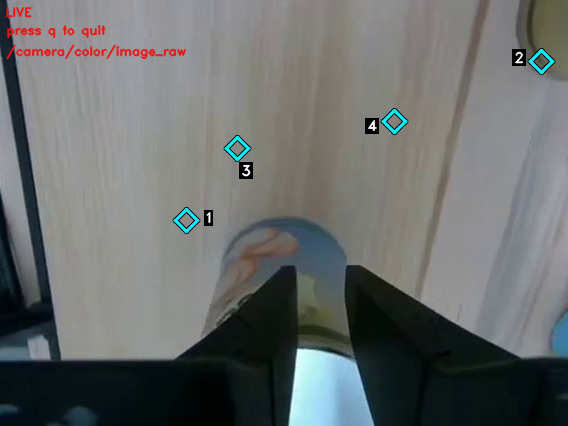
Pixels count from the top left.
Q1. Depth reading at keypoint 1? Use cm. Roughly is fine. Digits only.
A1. 20

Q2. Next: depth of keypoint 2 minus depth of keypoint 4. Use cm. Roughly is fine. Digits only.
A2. 3

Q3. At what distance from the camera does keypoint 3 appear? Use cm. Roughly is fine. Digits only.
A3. 18

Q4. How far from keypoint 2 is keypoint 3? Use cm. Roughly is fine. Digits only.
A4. 18

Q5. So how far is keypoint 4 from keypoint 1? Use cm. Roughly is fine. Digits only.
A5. 11

